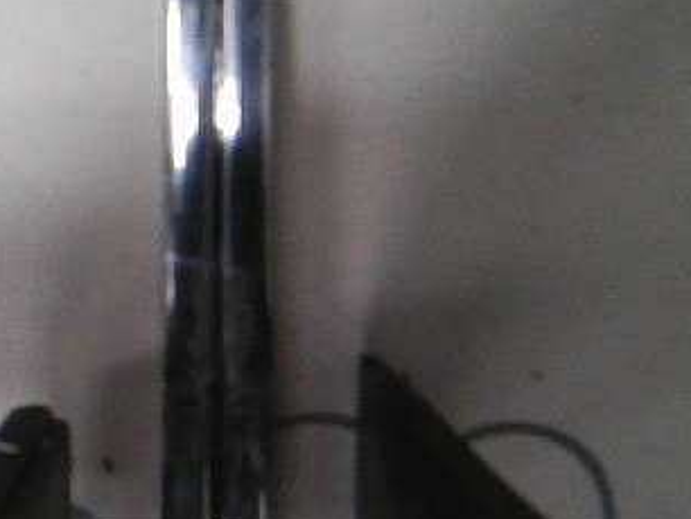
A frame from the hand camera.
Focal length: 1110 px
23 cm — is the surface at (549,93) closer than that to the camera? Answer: yes
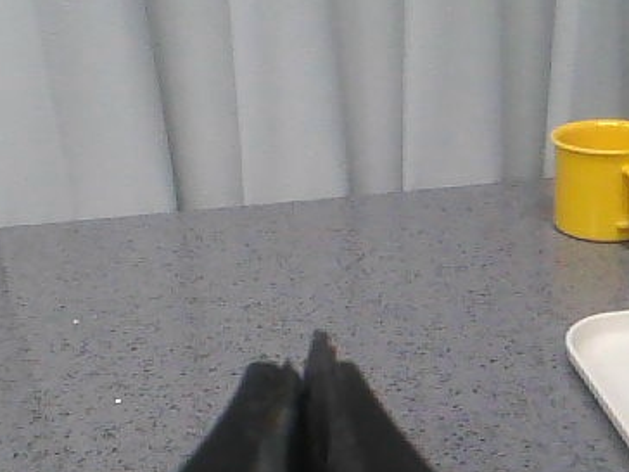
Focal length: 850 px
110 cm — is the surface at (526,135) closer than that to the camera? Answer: yes
